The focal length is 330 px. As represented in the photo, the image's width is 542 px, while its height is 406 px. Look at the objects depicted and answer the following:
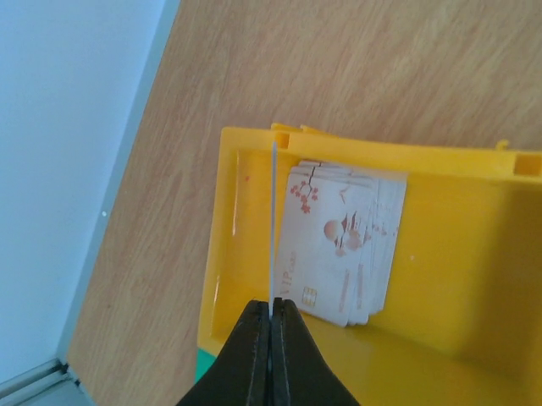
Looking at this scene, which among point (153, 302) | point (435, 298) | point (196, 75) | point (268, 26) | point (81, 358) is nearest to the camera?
point (435, 298)

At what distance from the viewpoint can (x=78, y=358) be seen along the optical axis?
1.312ft

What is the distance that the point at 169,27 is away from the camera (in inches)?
11.13

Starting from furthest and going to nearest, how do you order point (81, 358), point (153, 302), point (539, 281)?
point (81, 358), point (153, 302), point (539, 281)

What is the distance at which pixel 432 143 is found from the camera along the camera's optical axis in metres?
0.184

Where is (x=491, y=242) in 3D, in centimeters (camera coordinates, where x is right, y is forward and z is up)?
(11.7, 17.1, -2.2)

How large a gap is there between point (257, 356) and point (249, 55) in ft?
0.738

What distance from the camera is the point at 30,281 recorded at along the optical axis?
0.343m

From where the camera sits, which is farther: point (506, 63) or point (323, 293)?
point (323, 293)

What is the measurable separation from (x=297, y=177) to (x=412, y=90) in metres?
0.082

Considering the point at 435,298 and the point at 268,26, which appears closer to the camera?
the point at 435,298

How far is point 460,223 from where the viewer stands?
0.584ft

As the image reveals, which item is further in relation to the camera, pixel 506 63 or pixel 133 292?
pixel 133 292

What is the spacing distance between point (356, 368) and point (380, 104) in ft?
0.480

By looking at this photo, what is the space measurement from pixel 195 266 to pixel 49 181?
0.506 ft

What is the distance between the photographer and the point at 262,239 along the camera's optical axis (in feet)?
0.647

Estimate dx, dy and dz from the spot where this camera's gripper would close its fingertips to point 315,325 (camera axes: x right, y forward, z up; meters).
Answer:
(0.028, 0.104, -0.041)

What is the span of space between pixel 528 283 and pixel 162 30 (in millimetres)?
319

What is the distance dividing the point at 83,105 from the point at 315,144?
0.235 meters

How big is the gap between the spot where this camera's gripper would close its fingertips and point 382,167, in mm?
71

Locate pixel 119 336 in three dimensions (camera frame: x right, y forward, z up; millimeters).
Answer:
(-159, 352, -145)

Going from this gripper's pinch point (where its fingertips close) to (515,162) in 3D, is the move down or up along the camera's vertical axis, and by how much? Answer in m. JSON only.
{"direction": "up", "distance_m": 0.046}

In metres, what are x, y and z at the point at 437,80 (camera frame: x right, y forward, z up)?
(0.093, 0.180, 0.066)

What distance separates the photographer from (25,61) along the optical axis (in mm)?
232

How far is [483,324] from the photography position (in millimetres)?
175

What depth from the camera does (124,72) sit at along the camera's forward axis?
294 millimetres

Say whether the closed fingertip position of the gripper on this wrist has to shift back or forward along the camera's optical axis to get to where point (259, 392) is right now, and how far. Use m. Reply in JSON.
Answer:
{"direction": "back", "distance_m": 0.042}
